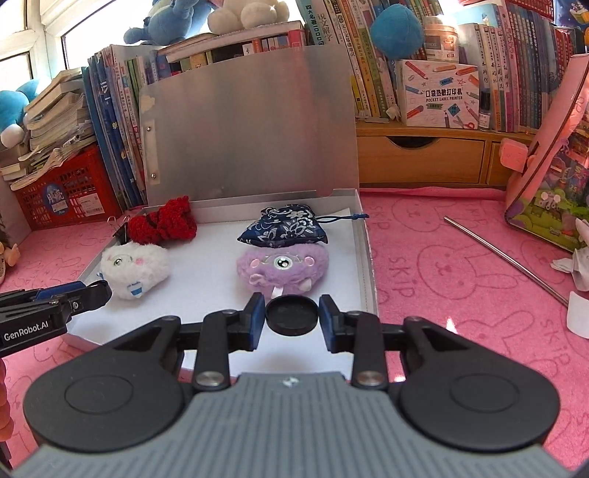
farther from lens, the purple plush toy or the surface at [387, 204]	The surface at [387, 204]
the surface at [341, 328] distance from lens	9 cm
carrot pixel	No carrot visible
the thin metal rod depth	23 cm
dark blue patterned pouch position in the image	[283, 228]
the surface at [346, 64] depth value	29 cm
